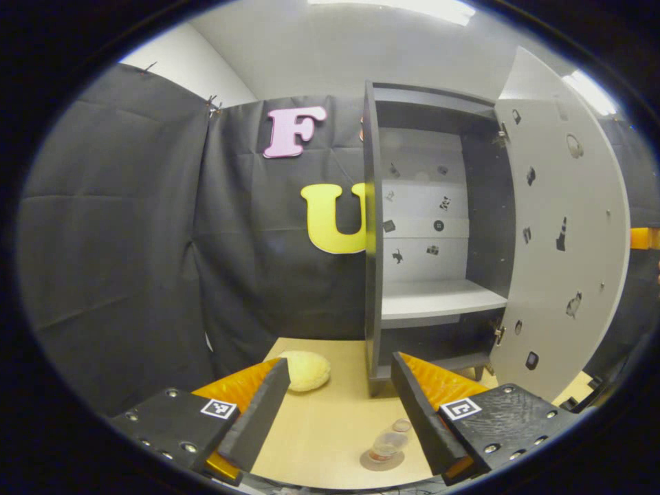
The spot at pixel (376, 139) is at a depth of 380 mm.
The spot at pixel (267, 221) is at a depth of 818 mm.
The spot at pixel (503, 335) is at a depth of 373 mm.
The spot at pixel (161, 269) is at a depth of 593 mm.
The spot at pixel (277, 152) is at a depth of 835 mm.
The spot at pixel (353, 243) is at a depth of 789 mm.
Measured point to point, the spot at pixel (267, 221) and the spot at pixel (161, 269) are 454 mm apart.
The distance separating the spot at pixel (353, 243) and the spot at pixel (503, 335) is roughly 600 mm.
